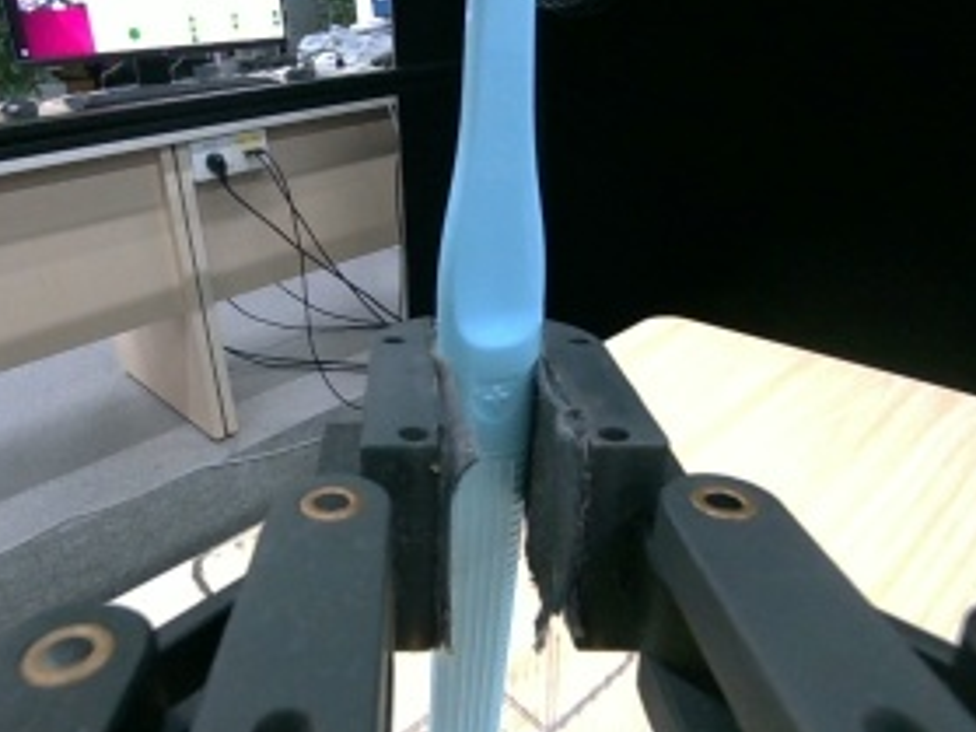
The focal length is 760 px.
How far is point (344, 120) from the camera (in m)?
1.724
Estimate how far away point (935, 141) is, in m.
0.903
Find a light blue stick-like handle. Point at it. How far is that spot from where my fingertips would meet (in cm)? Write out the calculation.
Where the fingertips would meet: at (484, 380), depth ≈ 11.4 cm
Light blue stick-like handle: at (488, 302), depth ≈ 8.8 cm
Forward = object depth − fingertip depth = 8.8 − 11.4 = -2.6 cm
Right of the fingertips ≈ -0.2 cm
Down from the fingertips ≈ -1.1 cm
Straight-line distance = √(forward² + right² + down²) = √((-2.6)² + (-0.2)² + (-1.1)²) = 2.8 cm
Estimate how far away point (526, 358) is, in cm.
9.0
